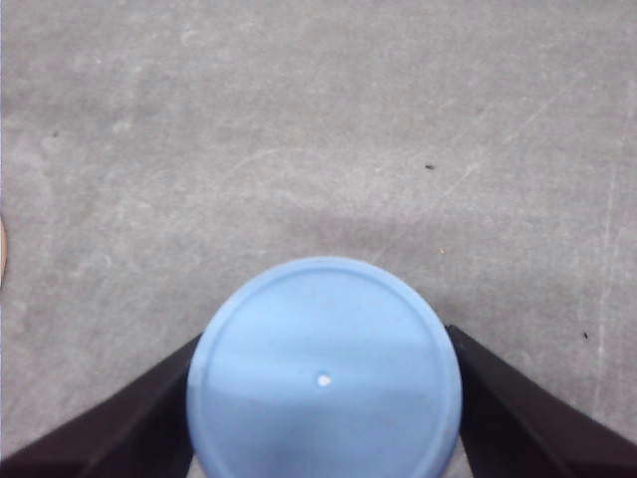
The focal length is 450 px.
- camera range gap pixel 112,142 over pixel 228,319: 17.4 cm.
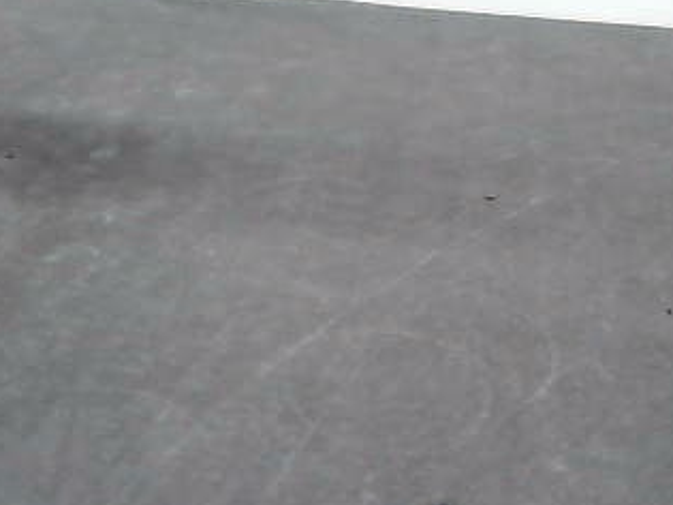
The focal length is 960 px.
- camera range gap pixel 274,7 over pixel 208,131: 18.6 cm.
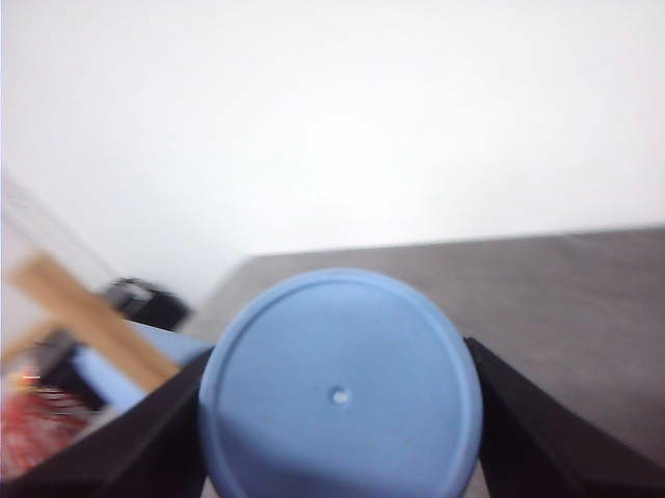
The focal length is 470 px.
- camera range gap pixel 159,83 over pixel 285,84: 12.8 cm.
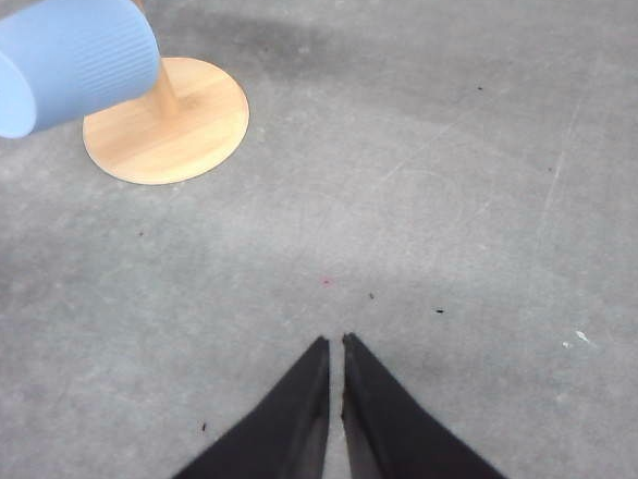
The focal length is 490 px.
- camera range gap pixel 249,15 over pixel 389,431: 47.4 cm.
